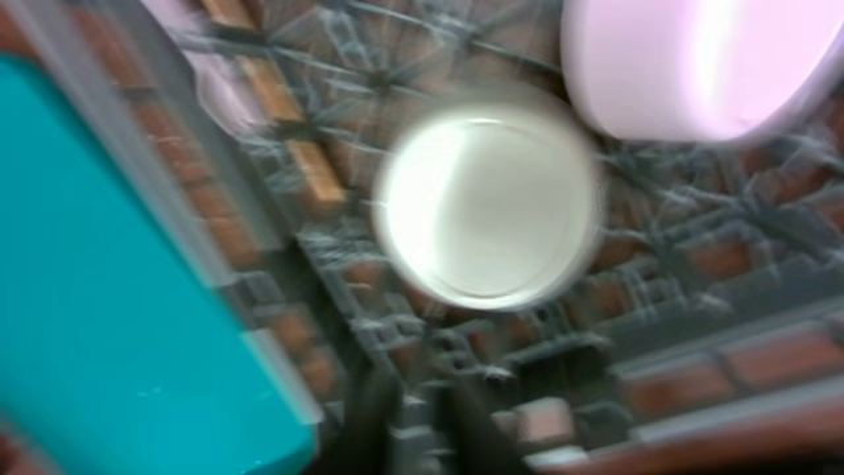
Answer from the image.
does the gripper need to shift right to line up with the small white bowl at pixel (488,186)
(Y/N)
Y
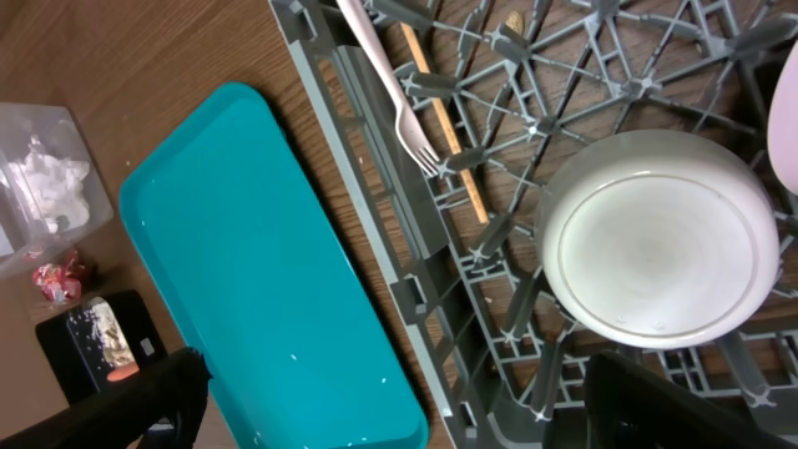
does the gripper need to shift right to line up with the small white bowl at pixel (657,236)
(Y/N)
Y
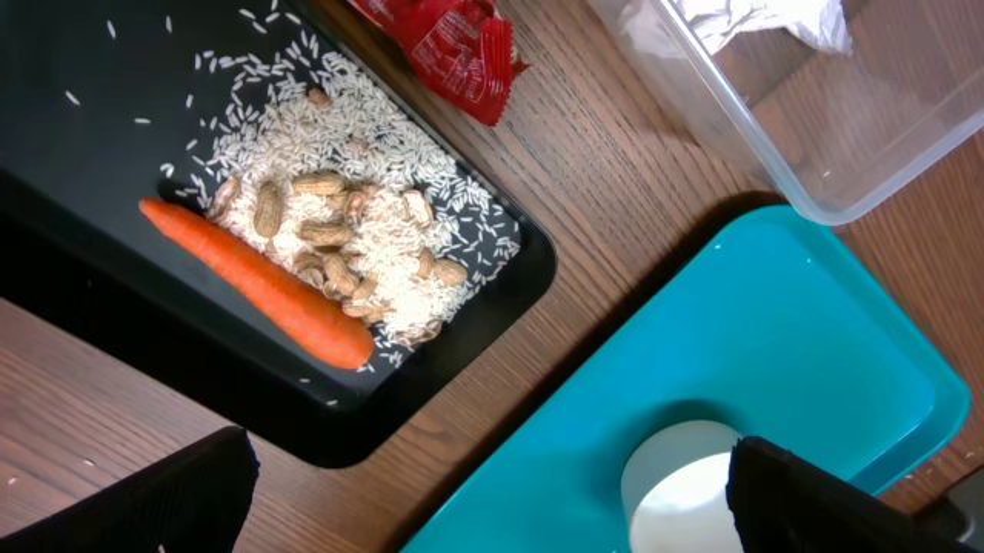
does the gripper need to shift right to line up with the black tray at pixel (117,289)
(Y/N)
N
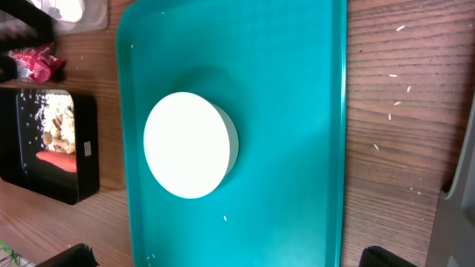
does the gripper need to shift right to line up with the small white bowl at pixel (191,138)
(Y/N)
N
